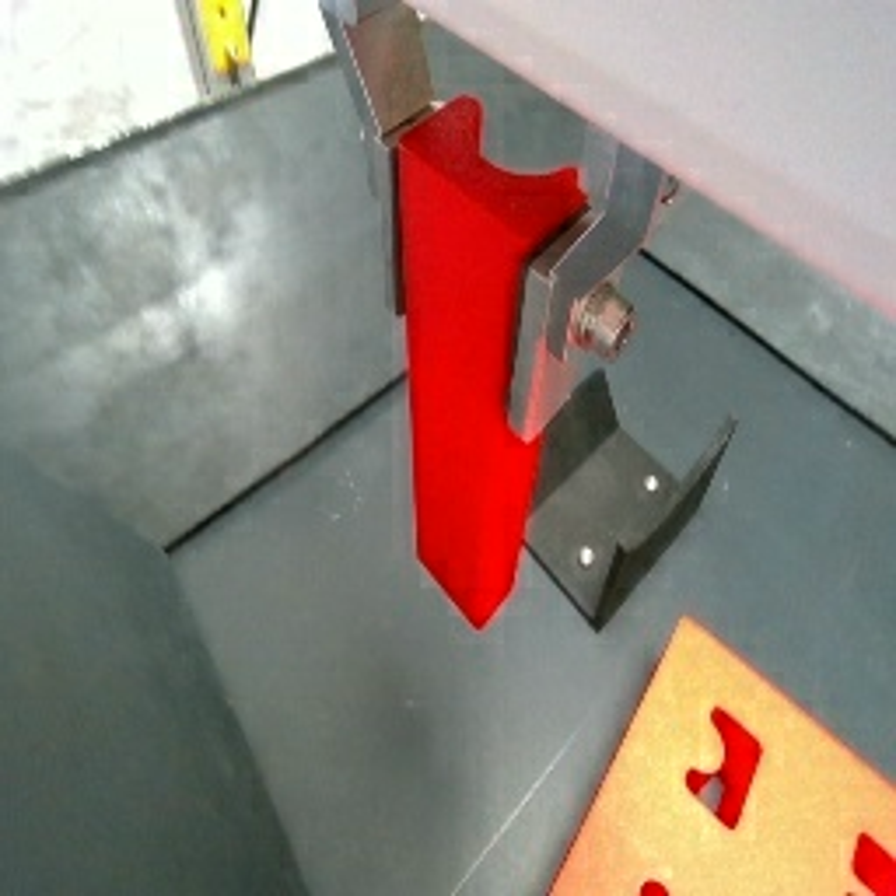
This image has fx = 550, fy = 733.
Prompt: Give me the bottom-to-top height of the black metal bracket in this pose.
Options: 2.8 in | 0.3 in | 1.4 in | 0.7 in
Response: 2.8 in

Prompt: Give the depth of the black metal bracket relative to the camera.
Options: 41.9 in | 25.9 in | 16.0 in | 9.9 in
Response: 16.0 in

